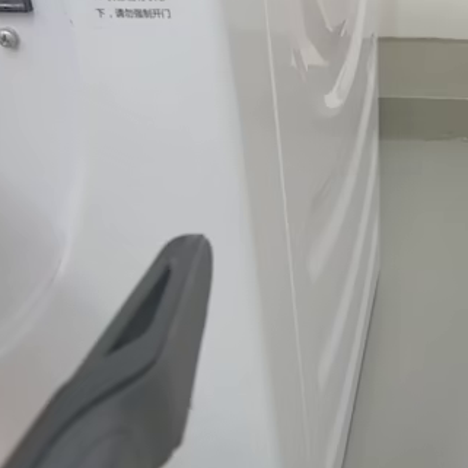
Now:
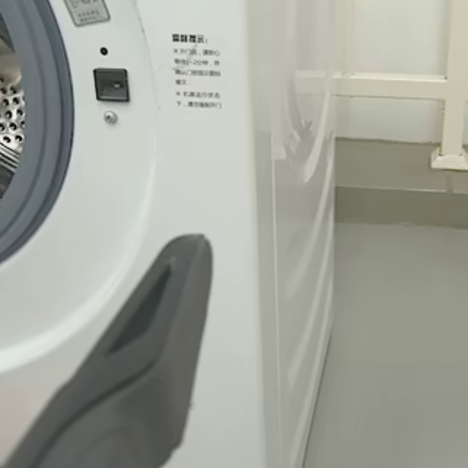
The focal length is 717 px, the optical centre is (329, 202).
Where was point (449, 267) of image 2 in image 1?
out of view
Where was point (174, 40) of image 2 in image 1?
out of view
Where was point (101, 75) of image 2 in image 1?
out of view
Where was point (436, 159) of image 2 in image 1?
out of view
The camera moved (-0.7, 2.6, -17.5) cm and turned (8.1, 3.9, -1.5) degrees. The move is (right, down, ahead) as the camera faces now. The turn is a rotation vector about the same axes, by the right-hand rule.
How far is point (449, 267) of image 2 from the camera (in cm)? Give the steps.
Same point in image 1: out of view, so can't triangulate
Estimated depth ≈ 117.9 cm
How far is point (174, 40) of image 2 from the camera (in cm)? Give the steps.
Same point in image 1: out of view, so can't triangulate
Estimated depth ≈ 42.1 cm
